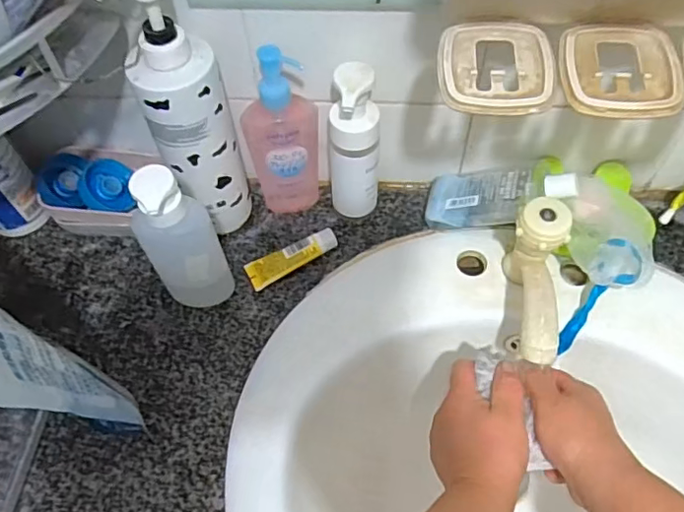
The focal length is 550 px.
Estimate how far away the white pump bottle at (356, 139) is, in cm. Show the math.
Edges: (355, 61), (350, 217)
Physical size ≈ 14.8 cm
Apparent size = sqrt((355 - 350)^2 + (217 - 61)^2) = 156 px
Depth = focal length * physical size / apparent size = 550 * 14.8 / 156 = 52.2 cm
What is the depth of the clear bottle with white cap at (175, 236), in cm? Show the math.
Edges: (139, 168), (219, 304)
Physical size ≈ 13.5 cm
Apparent size = sqrt((219 - 139)^2 + (304 - 168)^2) = 158 px
Depth = focal length * physical size / apparent size = 550 * 13.5 / 158 = 47.0 cm
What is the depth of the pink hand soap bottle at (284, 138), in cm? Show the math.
Edges: (275, 45), (280, 212)
Physical size ≈ 15.9 cm
Apparent size = sqrt((280 - 275)^2 + (212 - 45)^2) = 167 px
Depth = focal length * physical size / apparent size = 550 * 15.9 / 167 = 52.4 cm
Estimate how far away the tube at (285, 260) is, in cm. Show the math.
Edges: (249, 279), (336, 236)
Physical size ≈ 9.7 cm
Apparent size = sqrt((336 - 249)^2 + (279 - 236)^2) = 97 px
Depth = focal length * physical size / apparent size = 550 * 9.7 / 97 = 55.0 cm
